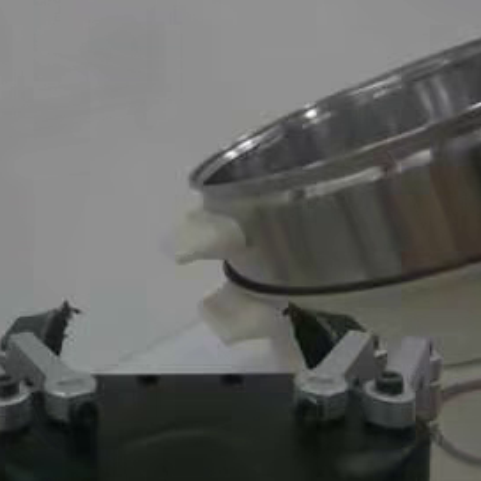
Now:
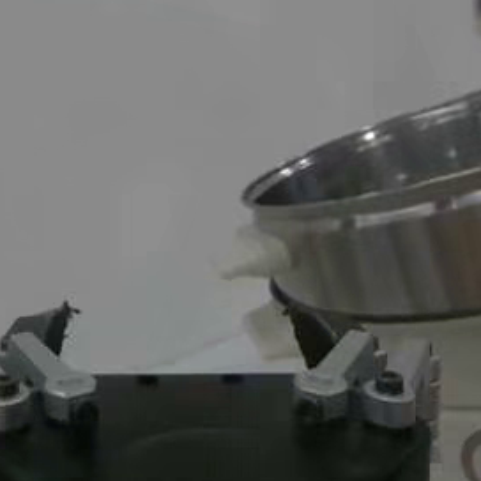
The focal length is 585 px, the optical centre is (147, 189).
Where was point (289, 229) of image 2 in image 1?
[239, 206]
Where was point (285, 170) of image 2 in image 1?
[230, 153]
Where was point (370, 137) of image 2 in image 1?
[312, 114]
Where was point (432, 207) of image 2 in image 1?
[378, 171]
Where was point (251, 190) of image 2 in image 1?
[199, 172]
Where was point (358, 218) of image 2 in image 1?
[307, 188]
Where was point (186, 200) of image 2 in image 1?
[134, 194]
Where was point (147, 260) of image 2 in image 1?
[99, 258]
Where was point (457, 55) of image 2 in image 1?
[386, 34]
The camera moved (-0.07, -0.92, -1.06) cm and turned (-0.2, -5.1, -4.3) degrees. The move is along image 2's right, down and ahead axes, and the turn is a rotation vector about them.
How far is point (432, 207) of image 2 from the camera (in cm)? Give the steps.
Match in image 1: (378, 171)
Lens distortion: small
Corrected for the turn = (378, 171) rotated by (0.2, 5.1, 4.3) degrees = (441, 188)
Disparity in y = 188 - 207 = -19 px
Pixels from centre = 188 - 189 = -1 px
Depth = (focal length · move down - pixels from centre · move ahead) / disparity = (585 · (-0.92) - (-1) · (-1.06)) / (-19) = (-538.2 - 1.06) / (-19) = -539.26 / (-19) = 28.4 cm
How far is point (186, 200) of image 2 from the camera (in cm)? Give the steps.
Match in image 1: (134, 194)
Lens distortion: small
Corrected for the turn = (134, 194) rotated by (0.2, 5.1, 4.3) degrees = (186, 193)
Disparity in y = 193 - 200 = -7 px, too small to triangulate
Estimated depth ≈ 72.0 cm
